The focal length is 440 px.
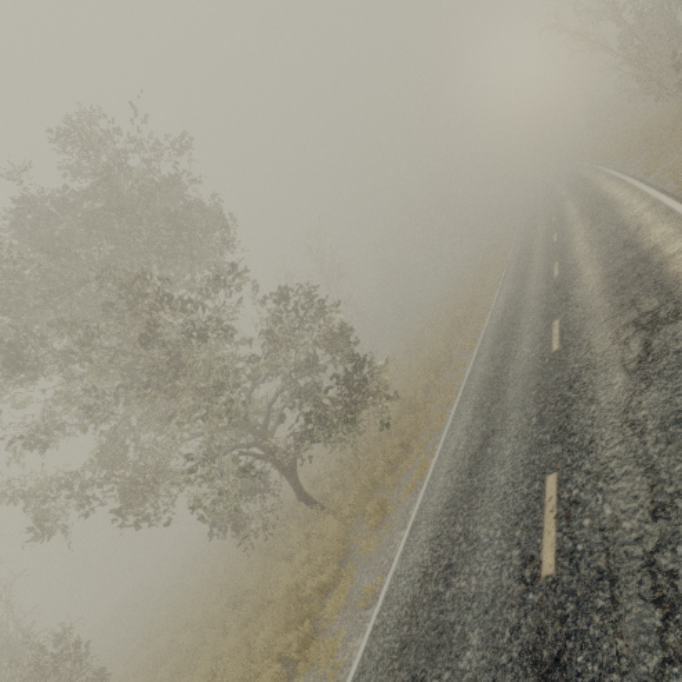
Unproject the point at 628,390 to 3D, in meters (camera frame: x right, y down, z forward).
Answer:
(4.18, 0.71, 6.05)

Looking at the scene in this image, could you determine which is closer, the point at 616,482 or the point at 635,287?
the point at 616,482

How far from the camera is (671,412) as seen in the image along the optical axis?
5.04 meters

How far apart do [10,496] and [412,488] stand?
39.2 ft

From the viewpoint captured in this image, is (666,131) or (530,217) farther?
(530,217)

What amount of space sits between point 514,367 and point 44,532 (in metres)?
13.4

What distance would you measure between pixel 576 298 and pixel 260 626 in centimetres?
1135

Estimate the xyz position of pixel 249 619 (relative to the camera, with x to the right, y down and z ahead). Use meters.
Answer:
(-2.58, 8.07, 13.43)

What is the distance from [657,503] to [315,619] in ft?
25.1

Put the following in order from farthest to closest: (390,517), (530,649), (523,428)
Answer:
(390,517) → (523,428) → (530,649)

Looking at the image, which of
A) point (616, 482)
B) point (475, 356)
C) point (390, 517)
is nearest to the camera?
point (616, 482)

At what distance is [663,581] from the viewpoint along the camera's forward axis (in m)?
3.61

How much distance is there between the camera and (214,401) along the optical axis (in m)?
11.2

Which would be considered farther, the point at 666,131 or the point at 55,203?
the point at 666,131

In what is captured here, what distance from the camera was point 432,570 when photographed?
677 cm

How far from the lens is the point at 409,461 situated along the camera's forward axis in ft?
39.8

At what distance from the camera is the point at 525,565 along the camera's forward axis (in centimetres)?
512

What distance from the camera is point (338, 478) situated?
1641 cm

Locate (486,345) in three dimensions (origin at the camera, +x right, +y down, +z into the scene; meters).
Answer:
(5.03, 0.15, 14.69)

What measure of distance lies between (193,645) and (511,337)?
45.3ft

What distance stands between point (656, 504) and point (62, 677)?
1840 centimetres

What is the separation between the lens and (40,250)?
1212cm

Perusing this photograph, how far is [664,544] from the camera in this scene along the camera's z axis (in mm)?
3844
